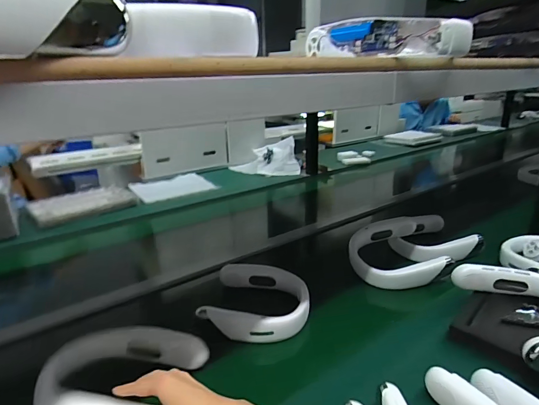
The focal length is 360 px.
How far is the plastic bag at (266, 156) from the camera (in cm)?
174.8
